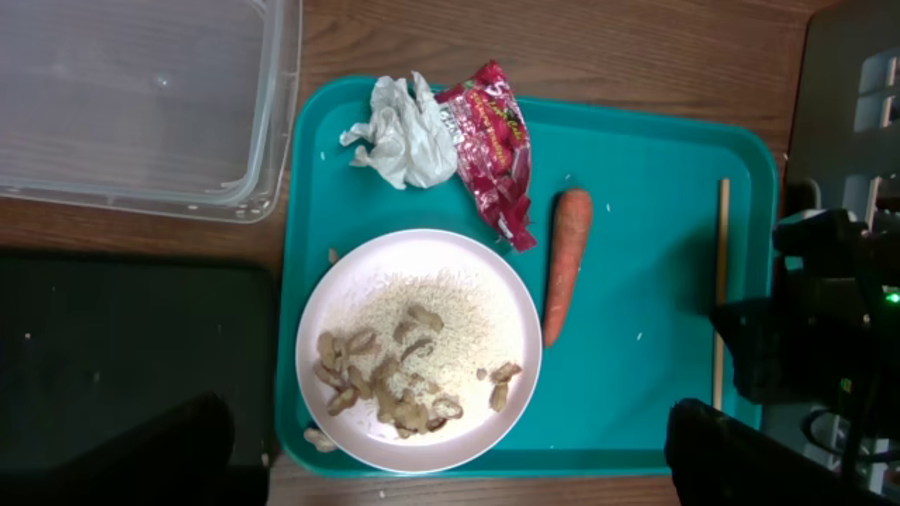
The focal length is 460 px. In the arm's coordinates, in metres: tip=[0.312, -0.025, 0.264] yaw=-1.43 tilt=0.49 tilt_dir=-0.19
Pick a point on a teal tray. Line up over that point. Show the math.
Teal tray: pixel (629, 357)
Going straight down, the gripper lands at: (391, 298)
Gap right in the picture ~ 0.206 m
Gap up in the picture ~ -0.052 m
Picture right, in the arm's axes = (cos(yaw), sin(yaw)) = (cos(-1.43), sin(-1.43)) = (0.140, -0.990)
Picture up, in the arm's axes = (-sin(yaw), cos(yaw)) = (0.990, 0.140)
Move = gap right * picture right + gap up * picture up = 0.206 * (0.140, -0.990) + (-0.052) * (0.990, 0.140) = (-0.023, -0.211) m
Target = tip + move = (0.312, -0.025) + (-0.023, -0.211) = (0.289, -0.236) m
Distance to move = sqrt((-0.023)**2 + (-0.211)**2) = 0.212 m
Already lined up (within 0.02 m)? 0.212 >= 0.02, so no
